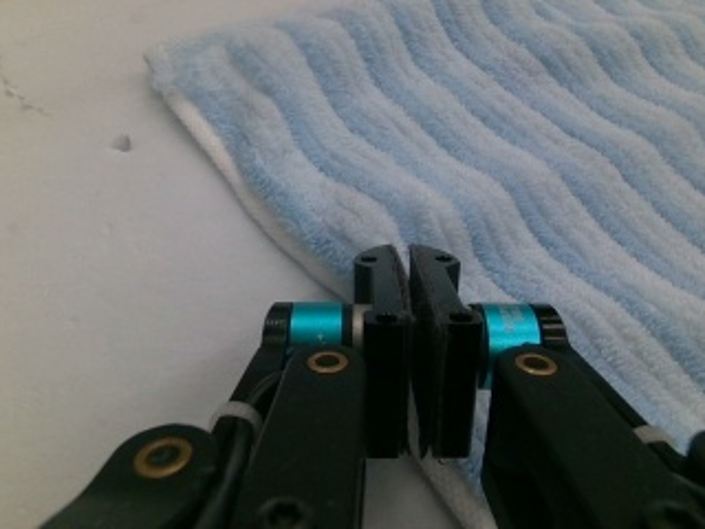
Q: Tell me the distance between the camera and the spot at pixel column 201, row 292. Report lengths in centimetres. Reply in plain English.
A: Estimated at 11.7 centimetres.
Q: Tell me the distance between the camera and the spot at pixel column 512, row 201. Report lengths in centimetres. Reply in plain English.
A: Estimated at 13.9 centimetres.
Q: Tell me the distance between the camera and the spot at pixel column 261, row 250. Report lengths in centimetres. Reply in plain English.
A: Estimated at 12.5 centimetres.
Q: Tell me the distance between the camera and the spot at pixel column 80, row 144. Report lengths in centimetres. Reply in plain English.
A: Estimated at 14.1 centimetres.
Q: Tell me the distance between the camera and the spot at pixel column 606, row 272. Report lengths in centimetres. Reply in plain English.
A: Estimated at 12.8 centimetres.
Q: Tell me the distance between the camera and the spot at pixel column 302, row 159. Report lengths in centimetres. Reply in plain English.
A: Estimated at 14.3 centimetres.
Q: what is distance of the spot at pixel column 269, row 131 to the camera
Report lengths in centimetres. Reply in plain English.
A: Maybe 14.8 centimetres.
